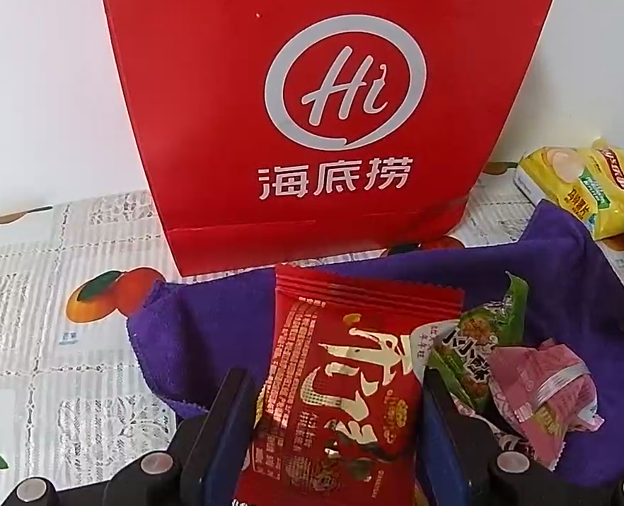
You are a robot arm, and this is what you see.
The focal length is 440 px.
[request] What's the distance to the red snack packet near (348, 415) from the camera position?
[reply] 10.5 cm from the camera.
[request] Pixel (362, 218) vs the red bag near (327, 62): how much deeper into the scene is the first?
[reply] Pixel (362, 218) sits 10.4 cm further back.
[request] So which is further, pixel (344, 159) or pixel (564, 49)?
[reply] My answer is pixel (564, 49).
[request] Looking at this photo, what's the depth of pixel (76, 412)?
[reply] Depth: 23.8 cm.
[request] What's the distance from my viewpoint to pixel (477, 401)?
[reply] Around 23.6 cm.
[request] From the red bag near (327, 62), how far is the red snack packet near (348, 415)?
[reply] Best guess: 16.1 cm.
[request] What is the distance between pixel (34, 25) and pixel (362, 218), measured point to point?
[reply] I'd say 29.0 cm.
